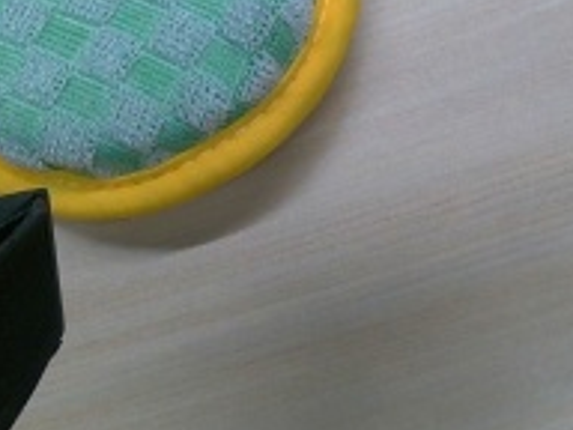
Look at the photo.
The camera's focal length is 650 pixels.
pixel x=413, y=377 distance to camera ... 0.152 m
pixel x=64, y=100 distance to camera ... 0.144 m
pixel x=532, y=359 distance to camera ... 0.150 m
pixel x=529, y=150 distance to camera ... 0.160 m
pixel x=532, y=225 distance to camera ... 0.156 m
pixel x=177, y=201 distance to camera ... 0.152 m
